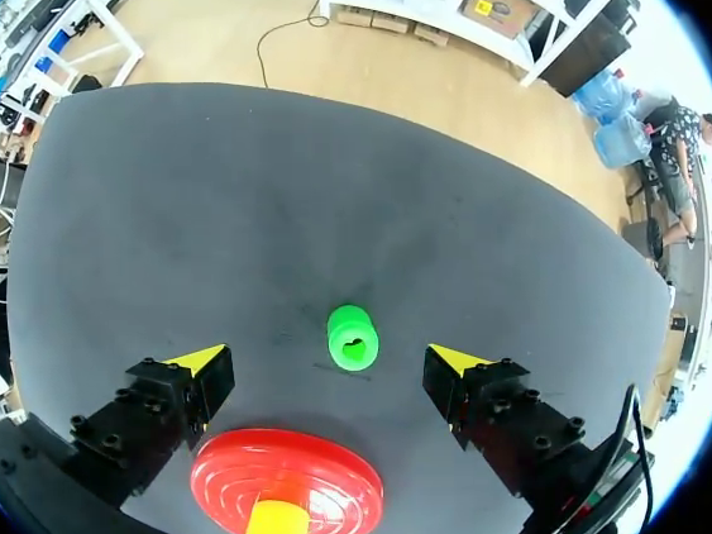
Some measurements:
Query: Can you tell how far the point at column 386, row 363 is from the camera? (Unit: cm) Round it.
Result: 17 centimeters.
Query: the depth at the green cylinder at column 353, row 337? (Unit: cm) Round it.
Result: 12 centimeters.
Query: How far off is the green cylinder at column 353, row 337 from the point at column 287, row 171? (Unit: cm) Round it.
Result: 12 centimeters.
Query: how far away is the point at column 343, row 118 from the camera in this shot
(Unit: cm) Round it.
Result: 17 centimeters.
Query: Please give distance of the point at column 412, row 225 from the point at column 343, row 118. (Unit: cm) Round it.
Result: 9 centimeters.
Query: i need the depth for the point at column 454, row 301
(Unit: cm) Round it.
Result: 17 centimeters.
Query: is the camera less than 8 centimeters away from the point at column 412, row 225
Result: No.
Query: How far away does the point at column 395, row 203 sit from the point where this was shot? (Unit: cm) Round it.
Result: 17 centimeters.
